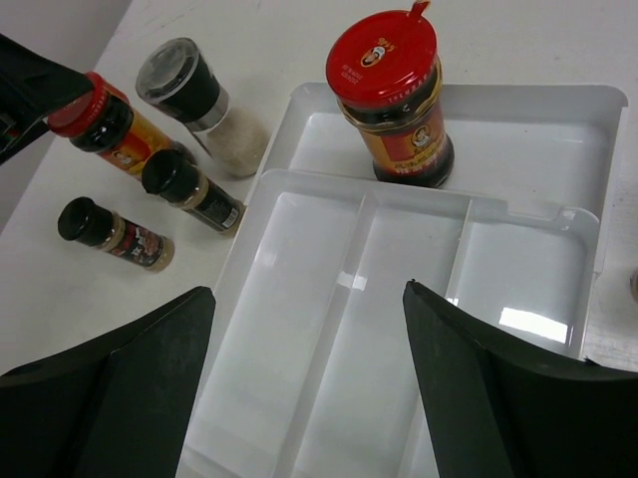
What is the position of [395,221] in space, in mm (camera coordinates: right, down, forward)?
(63, -18, 333)

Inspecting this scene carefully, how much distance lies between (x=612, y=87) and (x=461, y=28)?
17.2 centimetres

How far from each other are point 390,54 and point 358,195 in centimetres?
13.4

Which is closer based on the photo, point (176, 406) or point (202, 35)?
point (176, 406)

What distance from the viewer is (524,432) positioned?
0.200 ft

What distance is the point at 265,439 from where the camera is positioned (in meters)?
0.309

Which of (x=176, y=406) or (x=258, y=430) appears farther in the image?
(x=258, y=430)

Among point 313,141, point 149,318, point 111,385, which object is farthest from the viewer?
point 313,141

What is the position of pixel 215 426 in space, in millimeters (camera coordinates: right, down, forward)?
(-89, 156, 329)

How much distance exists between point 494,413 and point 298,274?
0.931 ft

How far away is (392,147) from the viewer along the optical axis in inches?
10.53

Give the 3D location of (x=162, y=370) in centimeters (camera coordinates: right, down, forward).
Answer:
(-4.2, 3.4, 10.3)

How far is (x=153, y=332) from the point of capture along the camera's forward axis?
0.324ft

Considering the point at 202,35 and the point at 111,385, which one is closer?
the point at 111,385

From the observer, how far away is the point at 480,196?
0.905 ft

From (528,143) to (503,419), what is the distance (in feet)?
0.988

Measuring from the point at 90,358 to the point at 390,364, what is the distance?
0.801 feet

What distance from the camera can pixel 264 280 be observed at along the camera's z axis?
0.362 metres

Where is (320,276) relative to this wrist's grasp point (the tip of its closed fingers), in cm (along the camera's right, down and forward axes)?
(0.5, 1.0, 19.2)

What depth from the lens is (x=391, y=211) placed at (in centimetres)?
33.7

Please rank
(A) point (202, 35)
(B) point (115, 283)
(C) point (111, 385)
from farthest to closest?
(A) point (202, 35) → (B) point (115, 283) → (C) point (111, 385)

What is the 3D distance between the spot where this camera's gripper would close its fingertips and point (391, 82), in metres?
0.135

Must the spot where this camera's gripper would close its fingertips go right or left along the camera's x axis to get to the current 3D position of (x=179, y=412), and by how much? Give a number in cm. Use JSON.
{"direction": "left", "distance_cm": 3.7}

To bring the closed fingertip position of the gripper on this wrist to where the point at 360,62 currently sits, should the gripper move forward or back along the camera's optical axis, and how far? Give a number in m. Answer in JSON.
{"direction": "forward", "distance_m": 0.081}

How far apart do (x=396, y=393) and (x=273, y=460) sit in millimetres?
110

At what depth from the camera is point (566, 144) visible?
302mm

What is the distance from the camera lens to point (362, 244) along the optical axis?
13.11 inches
